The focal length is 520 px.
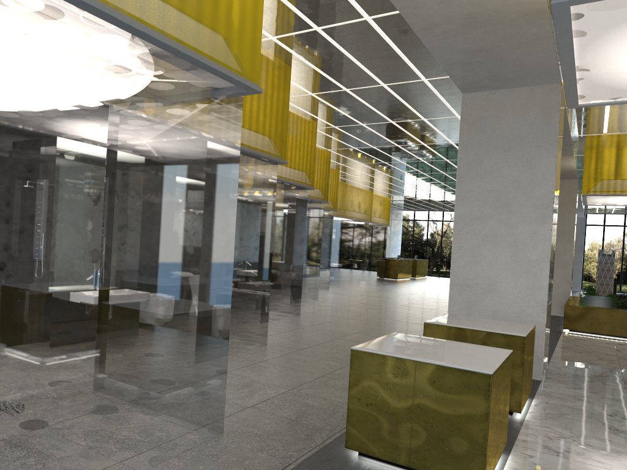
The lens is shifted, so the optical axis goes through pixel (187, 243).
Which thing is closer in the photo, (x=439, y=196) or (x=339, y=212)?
(x=339, y=212)

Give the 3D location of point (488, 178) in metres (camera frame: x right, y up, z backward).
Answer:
(5.79, 1.24, -10.02)

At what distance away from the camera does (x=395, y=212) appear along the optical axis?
4678 centimetres

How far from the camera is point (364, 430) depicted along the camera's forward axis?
533cm

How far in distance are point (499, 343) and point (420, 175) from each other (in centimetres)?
2019

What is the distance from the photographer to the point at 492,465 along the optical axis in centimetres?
499

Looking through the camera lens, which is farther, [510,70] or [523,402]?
[510,70]

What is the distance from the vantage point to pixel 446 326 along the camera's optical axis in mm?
7603

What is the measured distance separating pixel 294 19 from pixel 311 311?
10561 mm

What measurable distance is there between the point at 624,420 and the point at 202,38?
7814 millimetres

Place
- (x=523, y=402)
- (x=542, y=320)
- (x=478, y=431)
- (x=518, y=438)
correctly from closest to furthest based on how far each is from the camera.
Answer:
1. (x=478, y=431)
2. (x=518, y=438)
3. (x=523, y=402)
4. (x=542, y=320)

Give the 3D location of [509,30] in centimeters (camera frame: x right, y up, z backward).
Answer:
(453, 298, -731)

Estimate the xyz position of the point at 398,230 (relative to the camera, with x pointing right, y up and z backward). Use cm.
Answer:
(1932, 114, -4766)

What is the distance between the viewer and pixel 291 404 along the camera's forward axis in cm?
714

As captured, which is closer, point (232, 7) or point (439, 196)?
point (232, 7)

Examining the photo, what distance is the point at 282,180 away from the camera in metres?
14.2

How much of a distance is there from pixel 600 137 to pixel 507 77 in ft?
28.6

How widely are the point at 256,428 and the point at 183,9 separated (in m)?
4.59

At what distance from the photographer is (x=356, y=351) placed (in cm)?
540

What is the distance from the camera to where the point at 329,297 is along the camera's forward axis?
2204 cm

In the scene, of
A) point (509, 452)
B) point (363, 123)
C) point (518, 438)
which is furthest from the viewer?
point (363, 123)

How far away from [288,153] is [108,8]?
36.2ft

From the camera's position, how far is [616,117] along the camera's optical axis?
1325 centimetres
